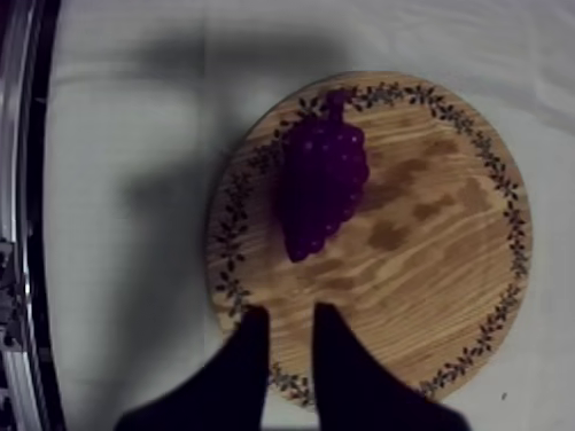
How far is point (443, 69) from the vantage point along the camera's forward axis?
0.377 m

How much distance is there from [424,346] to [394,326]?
0.038m

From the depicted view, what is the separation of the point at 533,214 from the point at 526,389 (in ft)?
0.635

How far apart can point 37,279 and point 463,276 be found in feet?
1.244

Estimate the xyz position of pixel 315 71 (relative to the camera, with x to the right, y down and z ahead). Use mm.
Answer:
(22, -120, 358)

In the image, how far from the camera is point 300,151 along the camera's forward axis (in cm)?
32.0

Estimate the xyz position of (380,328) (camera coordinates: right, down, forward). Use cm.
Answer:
(8.1, 9.9, 37.6)

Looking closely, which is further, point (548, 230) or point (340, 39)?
point (548, 230)

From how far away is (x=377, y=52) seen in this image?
366 mm

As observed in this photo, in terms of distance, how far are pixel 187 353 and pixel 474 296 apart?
264 mm

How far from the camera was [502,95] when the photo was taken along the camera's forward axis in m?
0.388

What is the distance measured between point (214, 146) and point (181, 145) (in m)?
0.026

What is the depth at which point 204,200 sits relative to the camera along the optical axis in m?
0.349

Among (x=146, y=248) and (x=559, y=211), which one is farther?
(x=559, y=211)

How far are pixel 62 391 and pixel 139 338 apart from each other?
3.71 inches

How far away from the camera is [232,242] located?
1.137ft

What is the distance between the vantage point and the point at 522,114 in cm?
39.3

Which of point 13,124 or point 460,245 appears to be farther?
point 460,245

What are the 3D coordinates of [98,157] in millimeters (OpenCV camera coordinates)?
(-152, -46, 333)

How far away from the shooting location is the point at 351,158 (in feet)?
1.046

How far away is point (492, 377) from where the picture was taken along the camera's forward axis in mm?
402
